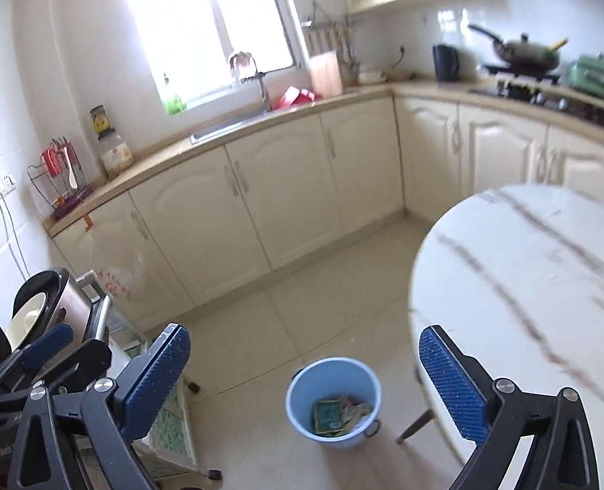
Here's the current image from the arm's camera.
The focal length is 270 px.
real distance pixel (423, 176) to pixel (238, 297) (inches) = 45
bin position in the image = (333, 402)
pixel (302, 275) camera range (inches) = 56
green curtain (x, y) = Not visible
pixel of the metal rack = (103, 314)
